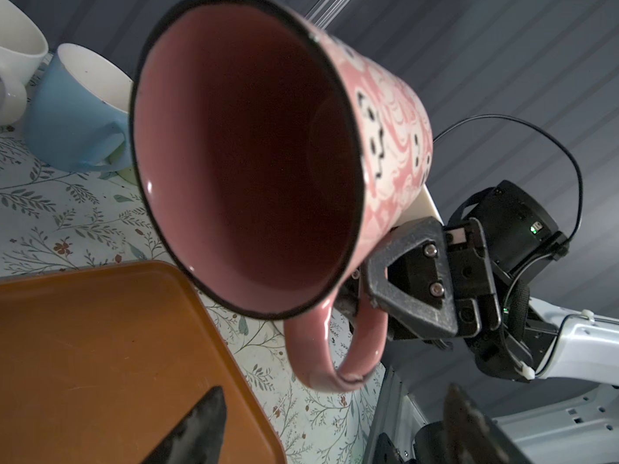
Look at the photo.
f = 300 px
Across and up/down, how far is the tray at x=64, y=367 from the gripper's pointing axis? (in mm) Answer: It's 204 millimetres left and 98 millimetres down in the gripper's frame.
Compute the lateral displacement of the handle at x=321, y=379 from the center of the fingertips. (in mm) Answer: Roughly 4 millimetres left.
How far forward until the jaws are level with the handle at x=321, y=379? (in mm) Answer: 9 millimetres or so.
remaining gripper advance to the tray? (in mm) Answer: 99 millimetres or so.
